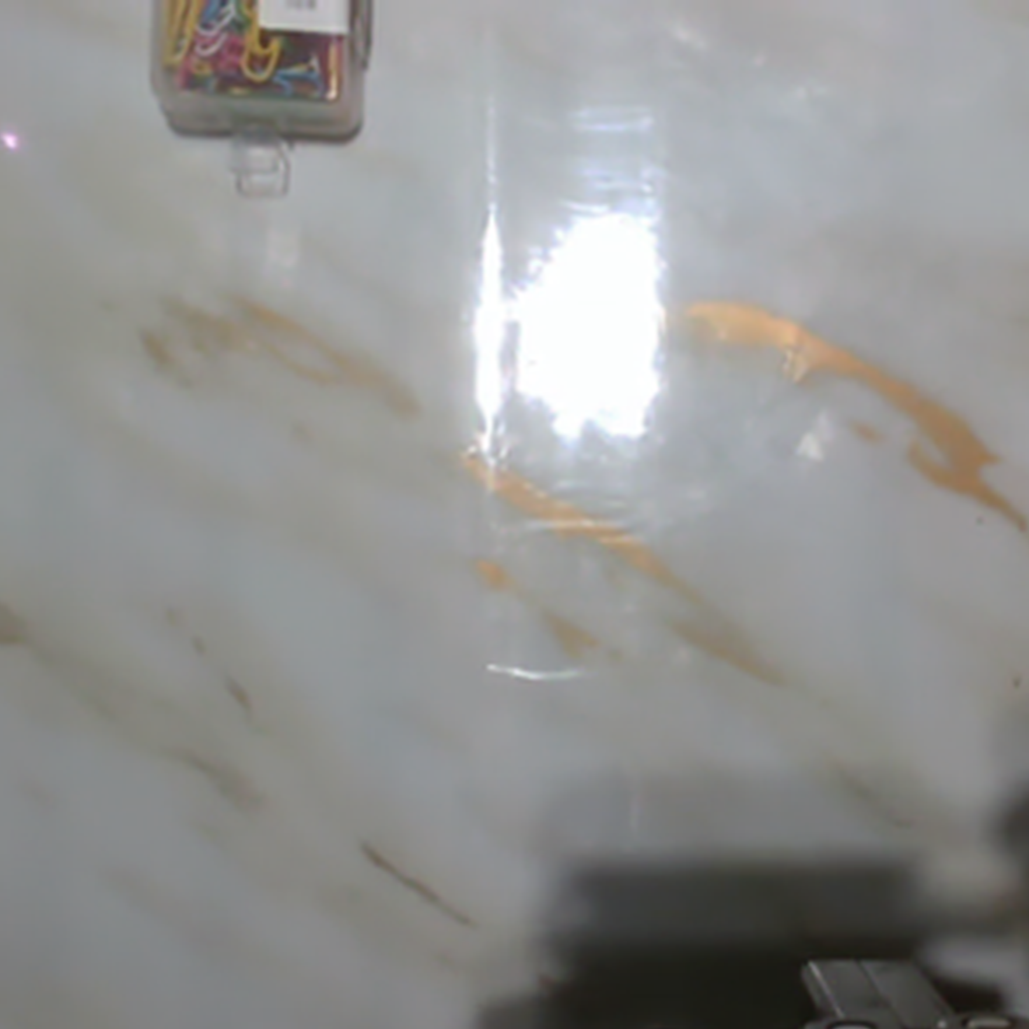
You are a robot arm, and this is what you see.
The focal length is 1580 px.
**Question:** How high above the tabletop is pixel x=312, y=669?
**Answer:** about 0.0 centimetres

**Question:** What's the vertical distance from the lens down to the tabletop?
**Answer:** about 43.1 centimetres

